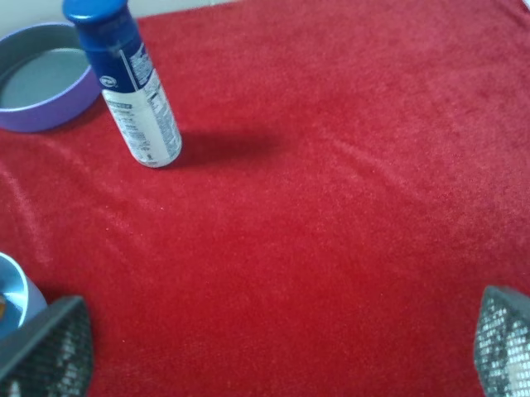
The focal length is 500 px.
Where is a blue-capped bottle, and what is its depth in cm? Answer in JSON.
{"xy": [128, 83], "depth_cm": 40.6}
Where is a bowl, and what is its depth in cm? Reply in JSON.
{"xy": [14, 289], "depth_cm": 42.1}
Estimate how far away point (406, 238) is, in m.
0.42
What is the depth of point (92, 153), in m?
0.52
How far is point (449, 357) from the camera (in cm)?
36.2
